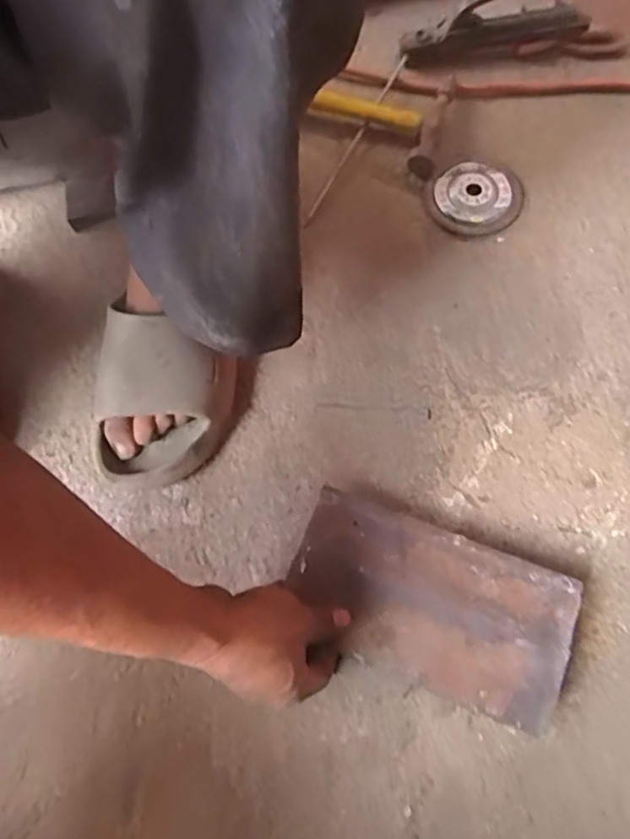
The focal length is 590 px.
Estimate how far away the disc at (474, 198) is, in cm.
58.0
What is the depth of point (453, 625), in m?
0.443
